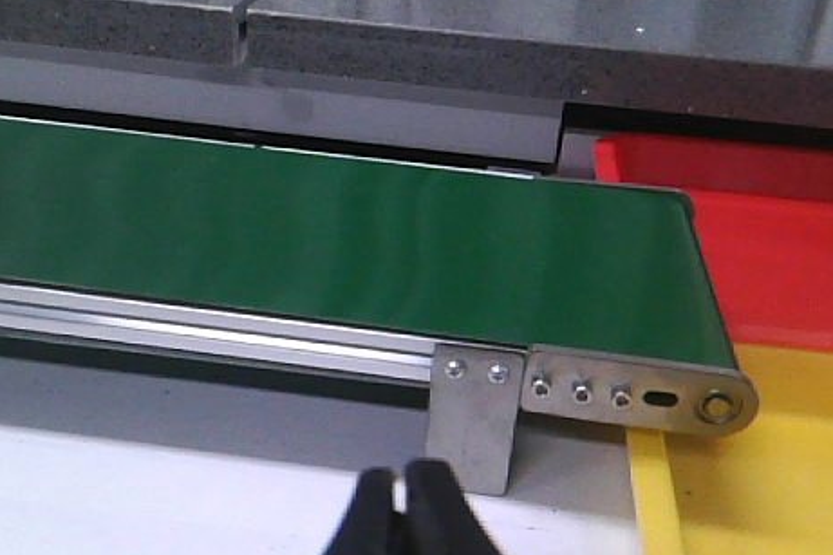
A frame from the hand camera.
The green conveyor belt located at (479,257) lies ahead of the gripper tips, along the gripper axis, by 25.4 cm.
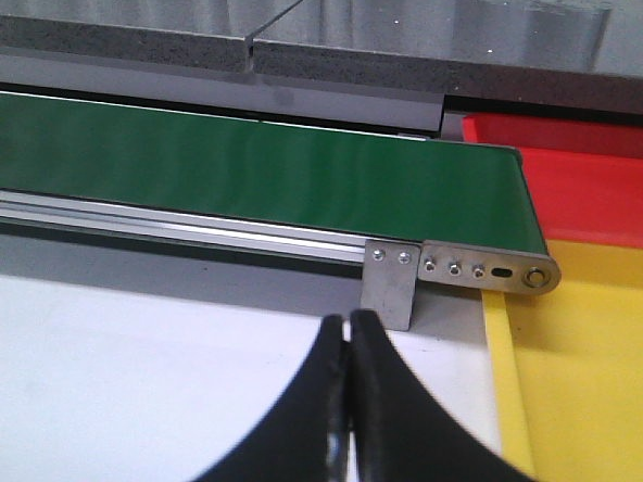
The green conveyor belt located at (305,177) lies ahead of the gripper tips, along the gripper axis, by 26.3 cm.
